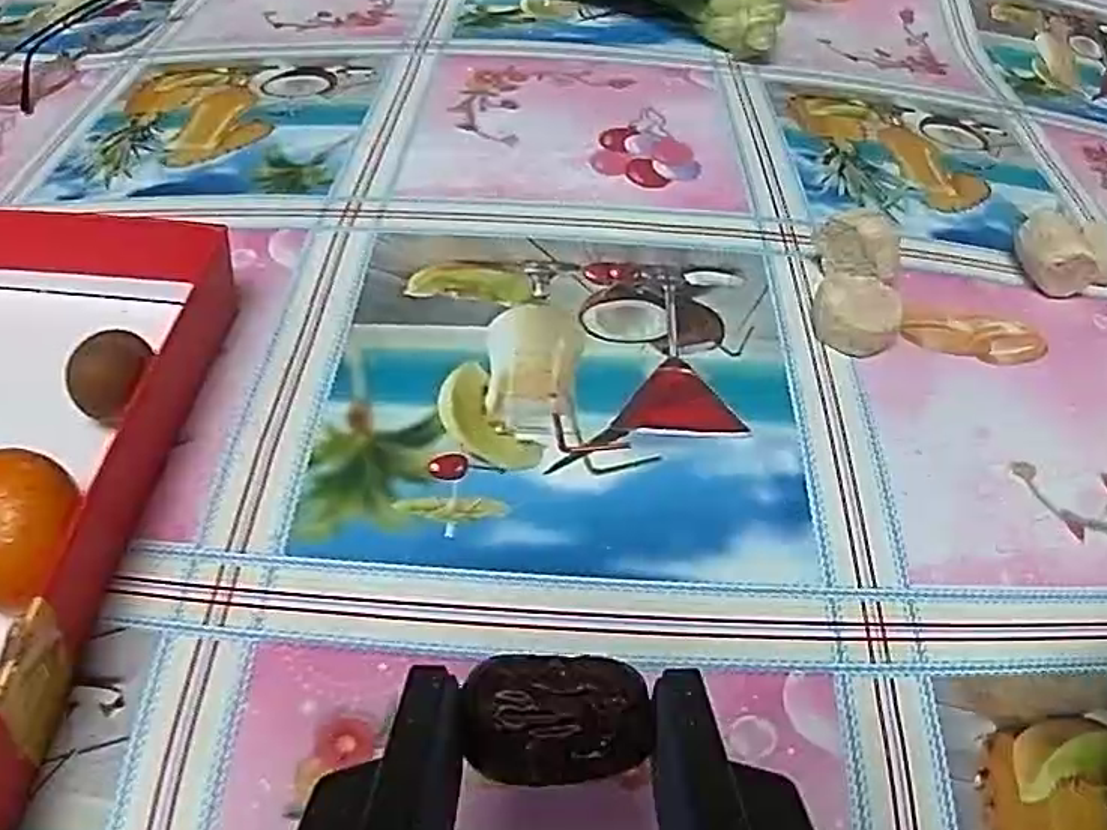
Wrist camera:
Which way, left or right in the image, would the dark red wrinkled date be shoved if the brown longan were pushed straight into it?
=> right
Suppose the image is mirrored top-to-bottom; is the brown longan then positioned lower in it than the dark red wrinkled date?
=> yes
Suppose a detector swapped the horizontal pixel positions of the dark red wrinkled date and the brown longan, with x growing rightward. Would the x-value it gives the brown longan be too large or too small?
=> too large
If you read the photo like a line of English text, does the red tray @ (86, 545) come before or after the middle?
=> before
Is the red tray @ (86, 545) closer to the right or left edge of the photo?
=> left
